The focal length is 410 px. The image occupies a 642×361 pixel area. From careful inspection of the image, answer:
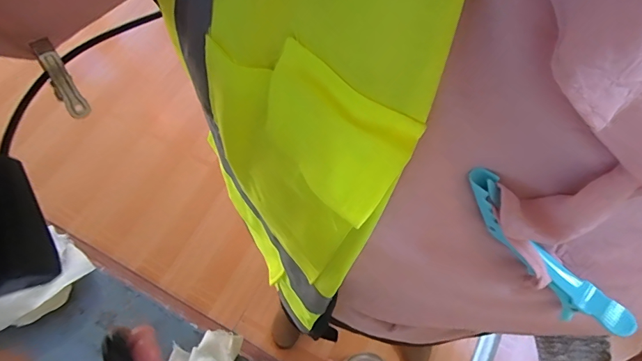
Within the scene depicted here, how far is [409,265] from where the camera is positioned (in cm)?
22.6

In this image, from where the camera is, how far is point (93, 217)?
55.67 inches

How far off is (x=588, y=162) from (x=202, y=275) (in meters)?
1.38

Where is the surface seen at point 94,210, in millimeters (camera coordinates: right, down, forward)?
(-794, 104, 1423)

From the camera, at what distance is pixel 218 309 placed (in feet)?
4.34

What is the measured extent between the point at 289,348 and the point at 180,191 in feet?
2.28

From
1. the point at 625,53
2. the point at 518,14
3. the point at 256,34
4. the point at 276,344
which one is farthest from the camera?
the point at 276,344

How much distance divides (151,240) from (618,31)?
4.907ft

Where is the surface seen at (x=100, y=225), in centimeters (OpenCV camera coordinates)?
(-76.8, 15.6, 141.4)

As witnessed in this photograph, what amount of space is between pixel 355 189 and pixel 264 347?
1.22 meters

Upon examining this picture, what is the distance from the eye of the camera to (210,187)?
1.53 m

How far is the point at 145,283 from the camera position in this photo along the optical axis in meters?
1.34

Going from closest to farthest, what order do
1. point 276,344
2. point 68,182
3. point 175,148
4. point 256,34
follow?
1. point 256,34
2. point 276,344
3. point 68,182
4. point 175,148

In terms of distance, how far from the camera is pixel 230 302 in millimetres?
1341

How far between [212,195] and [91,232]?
41.8 cm

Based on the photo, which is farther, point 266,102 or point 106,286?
point 106,286

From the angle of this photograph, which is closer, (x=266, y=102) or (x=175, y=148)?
(x=266, y=102)

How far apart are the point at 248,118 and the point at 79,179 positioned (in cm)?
146.2

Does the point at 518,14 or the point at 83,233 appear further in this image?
the point at 83,233

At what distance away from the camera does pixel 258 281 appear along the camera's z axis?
138.9 cm

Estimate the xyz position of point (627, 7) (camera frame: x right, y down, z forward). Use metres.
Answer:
(0.085, -0.048, 0.113)

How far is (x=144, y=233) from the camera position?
1439 millimetres

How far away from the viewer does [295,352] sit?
1.28 meters
